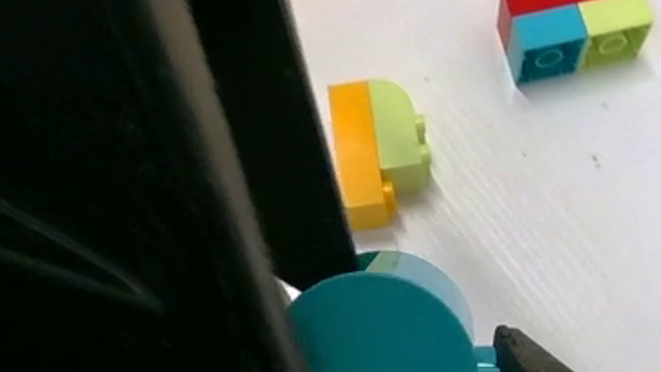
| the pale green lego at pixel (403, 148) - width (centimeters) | 2.1 |
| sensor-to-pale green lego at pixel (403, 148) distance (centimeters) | 32.2 |
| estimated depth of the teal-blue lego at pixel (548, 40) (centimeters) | 33.3 |
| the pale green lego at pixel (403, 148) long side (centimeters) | 5.1 |
